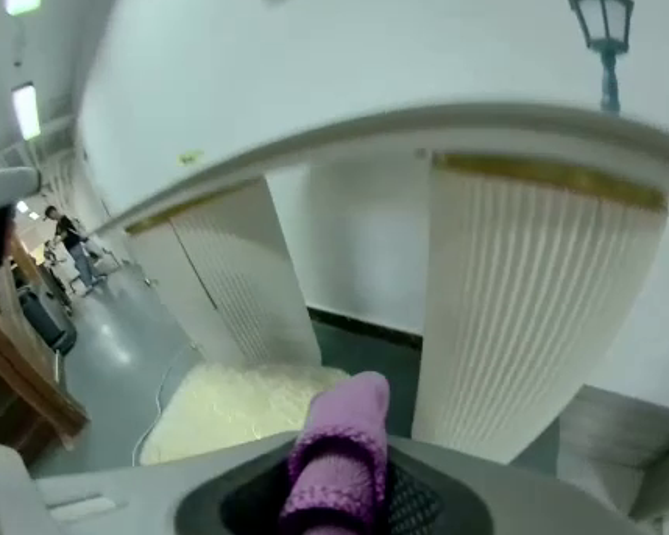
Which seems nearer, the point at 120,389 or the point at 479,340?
the point at 479,340

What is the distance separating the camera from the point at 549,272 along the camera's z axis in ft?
0.501

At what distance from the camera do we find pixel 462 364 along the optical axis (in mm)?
259

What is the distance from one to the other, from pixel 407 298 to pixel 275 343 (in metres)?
0.478

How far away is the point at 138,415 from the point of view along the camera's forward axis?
76.0 centimetres

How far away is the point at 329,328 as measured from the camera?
1082mm

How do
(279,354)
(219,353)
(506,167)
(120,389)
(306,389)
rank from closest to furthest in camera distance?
(506,167) < (306,389) < (219,353) < (279,354) < (120,389)

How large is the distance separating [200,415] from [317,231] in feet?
2.319

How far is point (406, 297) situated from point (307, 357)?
408mm

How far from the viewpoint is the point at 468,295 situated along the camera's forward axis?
22.4 centimetres

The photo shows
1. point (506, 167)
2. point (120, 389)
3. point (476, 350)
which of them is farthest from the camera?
point (120, 389)

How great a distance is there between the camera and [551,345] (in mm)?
170

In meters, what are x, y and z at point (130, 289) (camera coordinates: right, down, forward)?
(-2.325, 0.149, 2.196)

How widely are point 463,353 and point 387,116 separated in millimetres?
260

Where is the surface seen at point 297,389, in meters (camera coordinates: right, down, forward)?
(-0.059, 0.187, 0.329)

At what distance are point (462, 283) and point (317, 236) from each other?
711 mm

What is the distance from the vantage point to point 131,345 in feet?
4.154

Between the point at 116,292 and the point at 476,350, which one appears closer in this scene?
the point at 476,350

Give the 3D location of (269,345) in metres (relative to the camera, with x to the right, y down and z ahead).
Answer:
(-0.188, 0.217, 0.628)

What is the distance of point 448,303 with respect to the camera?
0.255m

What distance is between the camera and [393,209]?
69.2 centimetres

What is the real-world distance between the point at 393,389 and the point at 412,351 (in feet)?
0.619

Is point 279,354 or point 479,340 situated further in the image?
point 279,354
